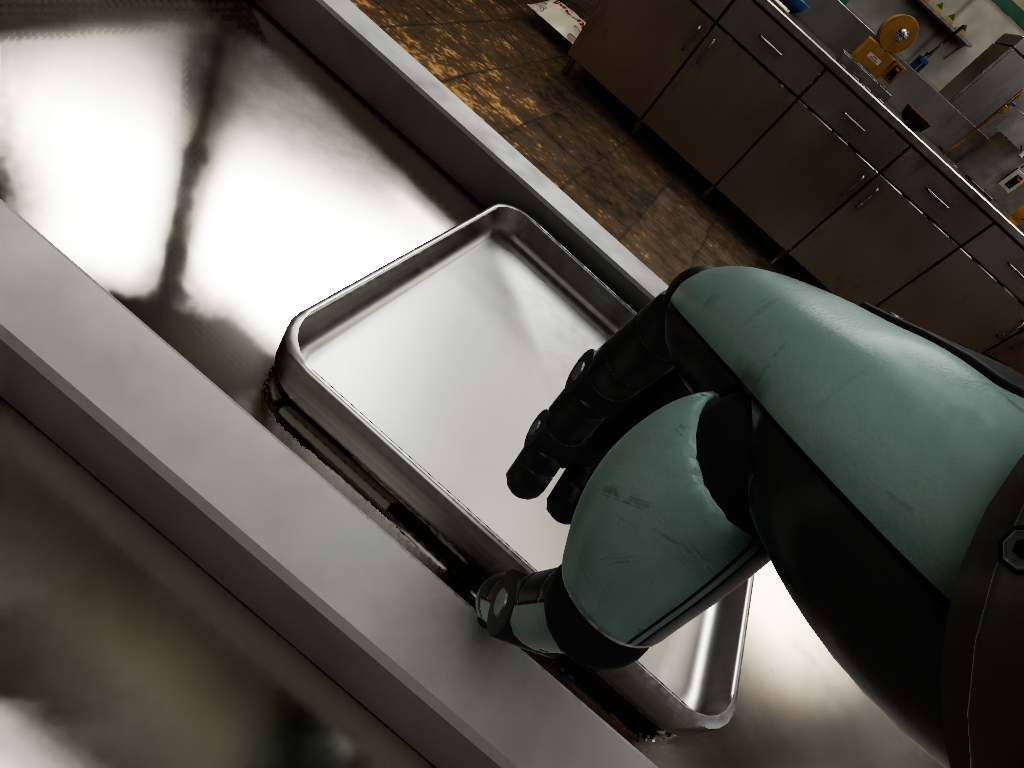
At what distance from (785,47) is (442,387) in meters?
2.988

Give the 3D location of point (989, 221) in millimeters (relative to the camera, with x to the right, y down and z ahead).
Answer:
(2094, -712, 2562)

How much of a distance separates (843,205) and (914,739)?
3223mm

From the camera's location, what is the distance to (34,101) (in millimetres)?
234

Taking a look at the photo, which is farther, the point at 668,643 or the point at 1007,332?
the point at 1007,332

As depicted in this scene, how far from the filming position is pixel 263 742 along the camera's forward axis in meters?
0.154

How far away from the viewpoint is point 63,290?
0.162 m

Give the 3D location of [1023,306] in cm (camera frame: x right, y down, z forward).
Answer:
(233.4, -35.4, 266.7)

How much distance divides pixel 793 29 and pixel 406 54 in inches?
110.26

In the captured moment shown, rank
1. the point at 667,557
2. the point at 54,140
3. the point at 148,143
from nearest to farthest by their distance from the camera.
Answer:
the point at 667,557 < the point at 54,140 < the point at 148,143

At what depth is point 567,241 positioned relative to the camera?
0.361m

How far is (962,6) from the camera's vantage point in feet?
16.052

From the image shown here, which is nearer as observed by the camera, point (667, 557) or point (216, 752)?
point (667, 557)

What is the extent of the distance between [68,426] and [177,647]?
0.066 metres

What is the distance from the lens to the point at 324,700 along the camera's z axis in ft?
0.549

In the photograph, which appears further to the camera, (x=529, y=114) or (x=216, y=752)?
(x=529, y=114)

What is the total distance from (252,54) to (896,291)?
3.256 meters

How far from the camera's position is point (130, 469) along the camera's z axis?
15.5 centimetres

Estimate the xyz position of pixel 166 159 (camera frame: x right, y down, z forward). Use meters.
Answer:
(-0.150, -0.098, 0.254)

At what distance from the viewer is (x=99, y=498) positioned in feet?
0.546

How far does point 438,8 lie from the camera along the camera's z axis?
2.625m

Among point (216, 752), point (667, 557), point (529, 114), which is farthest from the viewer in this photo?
point (529, 114)

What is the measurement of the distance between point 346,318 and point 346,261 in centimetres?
4.3
